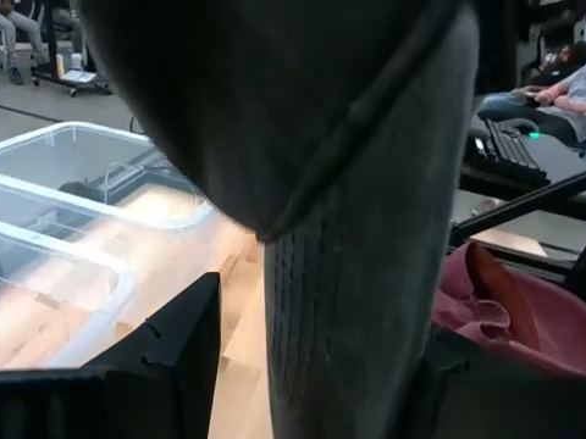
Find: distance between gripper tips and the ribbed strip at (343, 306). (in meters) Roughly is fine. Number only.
0.04

